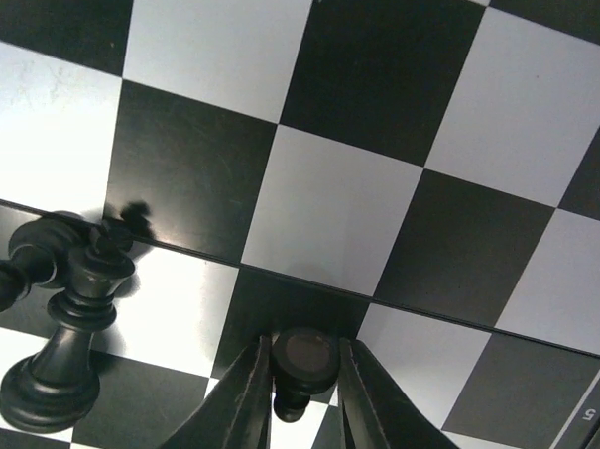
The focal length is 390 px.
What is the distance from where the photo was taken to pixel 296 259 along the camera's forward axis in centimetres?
8.7

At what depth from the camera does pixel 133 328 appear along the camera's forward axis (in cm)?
9.2

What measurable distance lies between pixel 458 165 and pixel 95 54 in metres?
0.076

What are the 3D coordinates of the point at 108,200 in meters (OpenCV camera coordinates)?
(-0.041, -0.005, 0.082)

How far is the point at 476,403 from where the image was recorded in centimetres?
10.1

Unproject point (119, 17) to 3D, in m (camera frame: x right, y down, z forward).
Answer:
(-0.034, -0.039, 0.071)

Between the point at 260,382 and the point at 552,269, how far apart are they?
2.78 inches

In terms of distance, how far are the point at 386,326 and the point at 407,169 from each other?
0.124 ft

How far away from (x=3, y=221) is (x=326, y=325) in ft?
0.250

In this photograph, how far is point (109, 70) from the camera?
0.074 m

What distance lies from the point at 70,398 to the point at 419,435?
71 mm

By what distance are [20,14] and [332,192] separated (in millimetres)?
68

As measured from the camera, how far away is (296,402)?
0.086m

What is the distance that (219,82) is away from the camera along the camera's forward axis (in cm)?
7.5

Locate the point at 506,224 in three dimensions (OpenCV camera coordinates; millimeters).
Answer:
(45, 0, 86)

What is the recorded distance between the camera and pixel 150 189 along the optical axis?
0.081 m

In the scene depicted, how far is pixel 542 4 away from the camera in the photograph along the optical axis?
72mm

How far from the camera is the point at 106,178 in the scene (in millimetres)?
81
